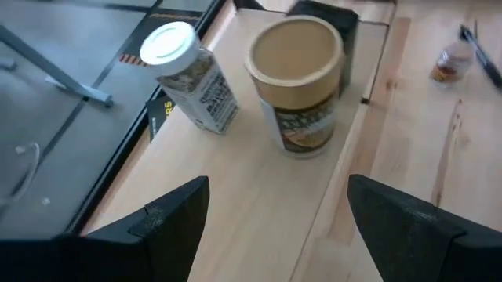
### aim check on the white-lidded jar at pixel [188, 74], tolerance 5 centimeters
No

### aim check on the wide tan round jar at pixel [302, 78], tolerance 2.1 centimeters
No

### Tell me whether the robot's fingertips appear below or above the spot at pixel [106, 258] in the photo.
In the photo, the robot's fingertips are above the spot at pixel [106, 258].

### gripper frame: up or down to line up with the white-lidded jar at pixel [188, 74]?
Move up.

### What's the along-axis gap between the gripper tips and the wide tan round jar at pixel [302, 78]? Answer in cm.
About 4.9 centimeters along the axis.

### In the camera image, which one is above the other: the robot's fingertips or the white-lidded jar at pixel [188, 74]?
In the camera image, the white-lidded jar at pixel [188, 74] is above the robot's fingertips.

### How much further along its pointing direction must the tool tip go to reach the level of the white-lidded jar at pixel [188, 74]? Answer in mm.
Approximately 106 millimeters.

